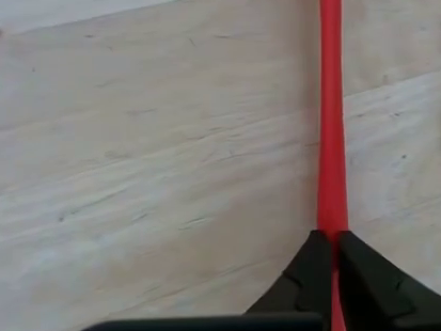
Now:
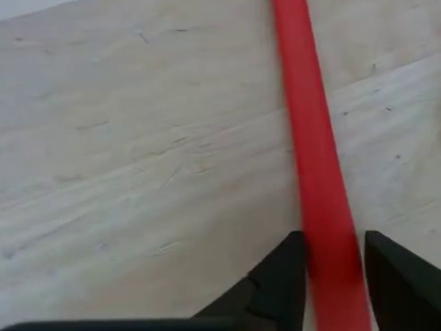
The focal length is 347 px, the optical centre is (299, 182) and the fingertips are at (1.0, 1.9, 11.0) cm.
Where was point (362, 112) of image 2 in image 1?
[373, 116]
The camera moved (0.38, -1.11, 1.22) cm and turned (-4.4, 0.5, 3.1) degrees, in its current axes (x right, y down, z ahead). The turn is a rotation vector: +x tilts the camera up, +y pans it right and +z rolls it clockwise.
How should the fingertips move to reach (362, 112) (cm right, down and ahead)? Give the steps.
Match in image 1: (373, 116)
Lens distortion: small
Without the rotation = (373, 116) rotated by (4.4, -0.5, -3.1) degrees = (367, 84)
Parallax in y = 84 - 112 = -28 px
Pixels from centre = 84 - 182 = -98 px
Depth = (focal length * move down - pixels from centre * move ahead) / parallax = (347 * (-1.11) - (-98) * 1.22) / (-28) = (-385.17 - (-119.56)) / (-28) = -265.61 / (-28) = 9.5 cm
Right of the camera = (x - centre x) * depth / focal length = (362 - 299) * 9.5 / 347 = 1.7 cm
Down from the camera = (y - centre y) * depth / focal length = (112 - 182) * 9.5 / 347 = -1.9 cm
Offset = (right, down, depth) - fingertips = (1.7, -1.9, 9.5) - (1.0, 1.9, 11.0) = (0.7, -3.8, -1.5) cm
Between the fingers? no
